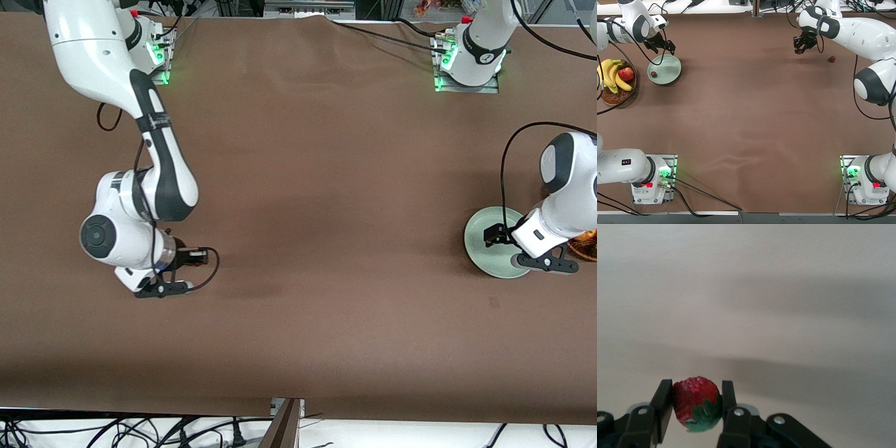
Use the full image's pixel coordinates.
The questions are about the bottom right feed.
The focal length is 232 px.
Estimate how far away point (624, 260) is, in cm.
21.5
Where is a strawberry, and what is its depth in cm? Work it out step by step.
Pixel: (696, 402)
Edges: (693, 377), (701, 431)
Span in the image = √((701 - 693)² + (431 - 377)²) = 55 px
Actual span ≈ 3.2 cm
Depth = focal length × actual span / span in the image = 232 × 3.2 / 55 = 13.5 cm
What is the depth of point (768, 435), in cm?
10.5
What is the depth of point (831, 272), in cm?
18.2
